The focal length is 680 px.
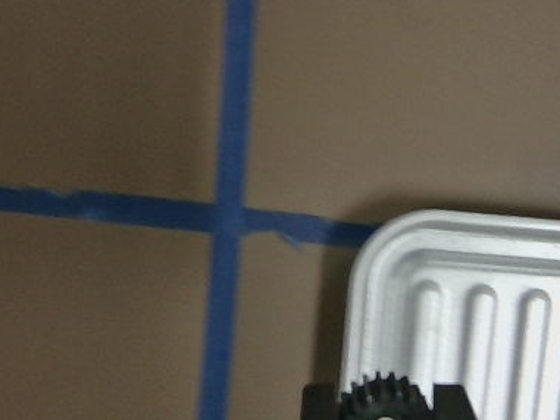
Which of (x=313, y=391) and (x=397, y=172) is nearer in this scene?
(x=313, y=391)

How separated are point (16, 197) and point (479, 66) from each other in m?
0.161

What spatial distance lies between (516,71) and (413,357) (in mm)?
107

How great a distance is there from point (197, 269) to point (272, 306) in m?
0.029

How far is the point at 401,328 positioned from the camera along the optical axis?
0.786ft

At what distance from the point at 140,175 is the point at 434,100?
103 millimetres

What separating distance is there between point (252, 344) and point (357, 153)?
76 mm

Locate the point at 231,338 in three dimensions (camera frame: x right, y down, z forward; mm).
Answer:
(-17, 44, 240)

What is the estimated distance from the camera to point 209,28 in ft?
0.741

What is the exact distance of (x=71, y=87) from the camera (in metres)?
0.227

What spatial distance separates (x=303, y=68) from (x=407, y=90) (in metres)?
0.037

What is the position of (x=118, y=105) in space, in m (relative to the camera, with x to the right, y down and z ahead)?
(-0.053, -0.035, 0.228)

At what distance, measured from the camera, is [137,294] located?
0.777 feet

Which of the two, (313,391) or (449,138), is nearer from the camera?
(313,391)

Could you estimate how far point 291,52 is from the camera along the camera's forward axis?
228 mm

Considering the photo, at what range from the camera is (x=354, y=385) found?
0.495 ft

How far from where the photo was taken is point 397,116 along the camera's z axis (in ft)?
0.761

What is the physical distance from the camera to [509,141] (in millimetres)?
235

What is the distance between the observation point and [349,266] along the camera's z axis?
23.8 cm

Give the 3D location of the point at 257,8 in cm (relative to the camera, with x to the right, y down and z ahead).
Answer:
(-0.7, -6.7, 22.5)
